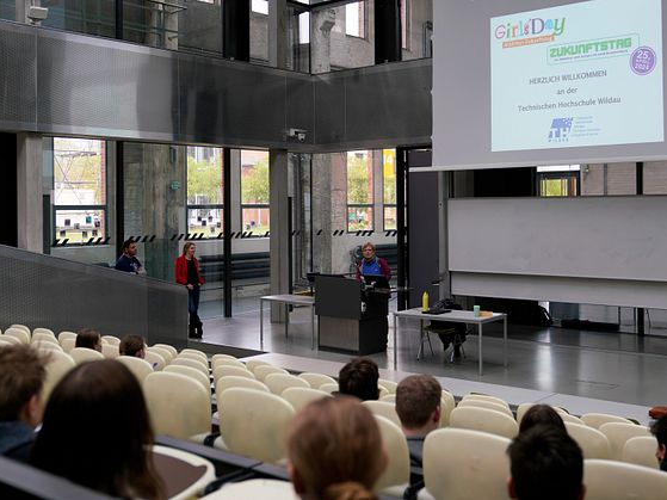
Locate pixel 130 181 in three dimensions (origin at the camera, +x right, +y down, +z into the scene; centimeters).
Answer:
(-334, -112, 1303)

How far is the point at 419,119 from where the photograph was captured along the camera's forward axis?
12711 mm

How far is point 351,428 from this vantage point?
1507mm

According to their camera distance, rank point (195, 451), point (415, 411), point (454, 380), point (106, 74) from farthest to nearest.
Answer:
point (106, 74) > point (454, 380) > point (415, 411) > point (195, 451)

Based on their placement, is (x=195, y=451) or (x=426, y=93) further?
(x=426, y=93)

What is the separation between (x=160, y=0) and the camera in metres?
12.9

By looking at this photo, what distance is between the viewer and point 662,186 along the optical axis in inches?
417

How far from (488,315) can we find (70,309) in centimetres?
520

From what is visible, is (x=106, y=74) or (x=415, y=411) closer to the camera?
(x=415, y=411)

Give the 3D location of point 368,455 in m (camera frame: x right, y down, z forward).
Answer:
(0.07, 0.40, 1.51)

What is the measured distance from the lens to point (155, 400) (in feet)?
13.1

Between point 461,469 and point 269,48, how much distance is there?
39.5 ft

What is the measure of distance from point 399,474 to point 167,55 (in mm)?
10004

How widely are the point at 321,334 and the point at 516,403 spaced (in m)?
4.05

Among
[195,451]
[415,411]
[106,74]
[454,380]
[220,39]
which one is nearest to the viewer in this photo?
[195,451]

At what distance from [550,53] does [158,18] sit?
6.40m

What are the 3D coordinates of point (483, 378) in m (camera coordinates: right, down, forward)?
(1.74, 1.49, 8.95)

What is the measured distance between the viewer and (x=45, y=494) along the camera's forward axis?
139 centimetres

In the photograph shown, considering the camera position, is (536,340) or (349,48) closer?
(536,340)

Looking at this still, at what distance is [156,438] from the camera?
2.83 m

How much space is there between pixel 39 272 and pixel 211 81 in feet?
14.9

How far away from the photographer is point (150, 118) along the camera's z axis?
1176cm

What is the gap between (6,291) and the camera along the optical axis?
9.26 m
